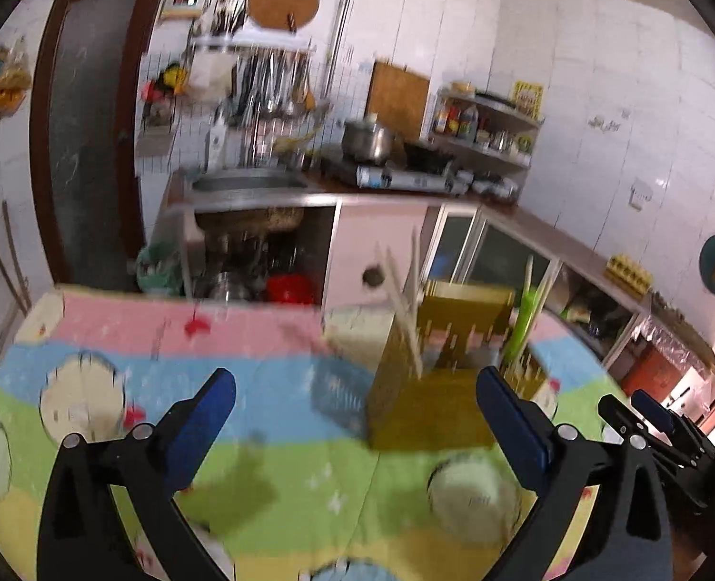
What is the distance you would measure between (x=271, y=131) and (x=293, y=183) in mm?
413

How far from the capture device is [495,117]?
5.353ft

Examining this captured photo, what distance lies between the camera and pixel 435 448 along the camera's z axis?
0.278 metres

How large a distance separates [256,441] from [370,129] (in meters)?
1.251

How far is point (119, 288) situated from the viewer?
49.23 inches

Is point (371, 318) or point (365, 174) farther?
point (365, 174)

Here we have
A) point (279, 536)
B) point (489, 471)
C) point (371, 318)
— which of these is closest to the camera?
point (279, 536)

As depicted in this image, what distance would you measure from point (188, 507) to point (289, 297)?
1168 mm

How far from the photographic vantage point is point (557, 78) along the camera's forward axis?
126.1 centimetres

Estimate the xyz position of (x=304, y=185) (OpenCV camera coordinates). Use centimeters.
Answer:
(-20.7, -41.4, 110.0)

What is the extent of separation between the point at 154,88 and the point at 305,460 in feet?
4.388

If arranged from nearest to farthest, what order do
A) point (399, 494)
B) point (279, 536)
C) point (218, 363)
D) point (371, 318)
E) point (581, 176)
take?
point (279, 536), point (399, 494), point (218, 363), point (371, 318), point (581, 176)

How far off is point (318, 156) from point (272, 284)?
0.678 metres

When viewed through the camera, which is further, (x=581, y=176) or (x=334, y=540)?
(x=581, y=176)

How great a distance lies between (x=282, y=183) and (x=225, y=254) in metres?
0.563

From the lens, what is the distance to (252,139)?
120.5cm

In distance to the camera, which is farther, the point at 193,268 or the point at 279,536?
the point at 193,268

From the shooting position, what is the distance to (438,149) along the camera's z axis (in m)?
1.364

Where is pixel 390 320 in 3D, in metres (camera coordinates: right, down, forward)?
(0.050, 0.046, 0.453)

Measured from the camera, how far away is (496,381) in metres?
0.097

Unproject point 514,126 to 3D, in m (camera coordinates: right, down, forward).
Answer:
(1.110, -1.150, 1.616)

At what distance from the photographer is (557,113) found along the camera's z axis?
4.517ft

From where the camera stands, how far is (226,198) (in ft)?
2.795
